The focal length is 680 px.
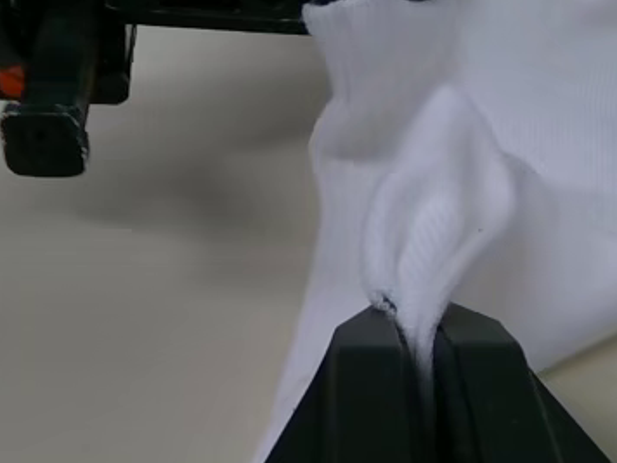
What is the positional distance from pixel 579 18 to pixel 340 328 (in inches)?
4.74

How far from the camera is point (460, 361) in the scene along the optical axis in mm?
72

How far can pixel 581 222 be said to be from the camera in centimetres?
13.0

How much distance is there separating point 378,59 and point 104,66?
0.06m

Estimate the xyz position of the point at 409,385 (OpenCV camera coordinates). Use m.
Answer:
(0.011, 0.016, 0.072)

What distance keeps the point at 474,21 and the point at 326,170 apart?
0.05 metres

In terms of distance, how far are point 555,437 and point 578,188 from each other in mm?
85

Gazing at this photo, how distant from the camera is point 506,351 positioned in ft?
0.24

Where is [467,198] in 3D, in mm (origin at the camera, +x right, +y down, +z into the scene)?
(25, -5, 108)

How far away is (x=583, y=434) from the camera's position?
6.5cm

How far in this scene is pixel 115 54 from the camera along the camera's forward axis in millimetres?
157

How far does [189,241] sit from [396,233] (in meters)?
0.10

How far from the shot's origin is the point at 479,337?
0.08 meters

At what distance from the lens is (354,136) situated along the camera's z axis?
149 mm

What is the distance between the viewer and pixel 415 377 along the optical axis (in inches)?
2.98

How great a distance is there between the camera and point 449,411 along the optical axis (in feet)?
0.22

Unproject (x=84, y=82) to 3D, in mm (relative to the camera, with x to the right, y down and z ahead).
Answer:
(-42, -28, 132)
